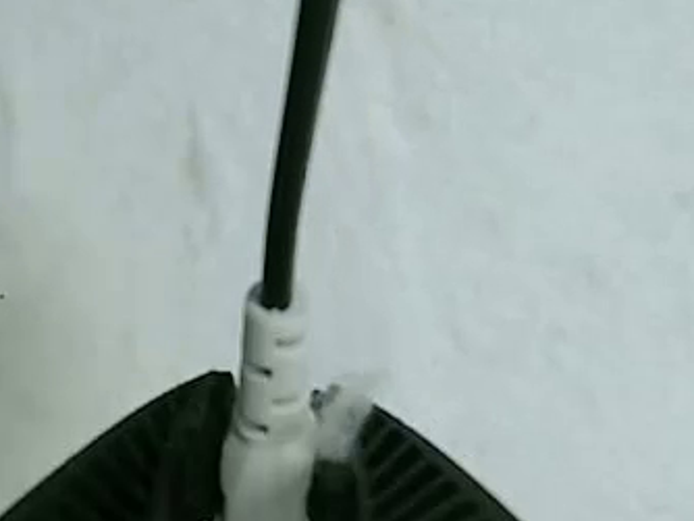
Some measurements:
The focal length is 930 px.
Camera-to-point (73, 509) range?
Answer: 10.2 centimeters
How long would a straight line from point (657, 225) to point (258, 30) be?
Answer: 10.5 centimeters
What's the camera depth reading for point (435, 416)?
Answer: 21.5 centimeters
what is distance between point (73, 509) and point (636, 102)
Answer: 17.4 centimeters
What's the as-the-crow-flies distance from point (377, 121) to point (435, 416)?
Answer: 7.0 centimeters
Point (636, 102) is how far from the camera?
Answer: 22.8 centimeters
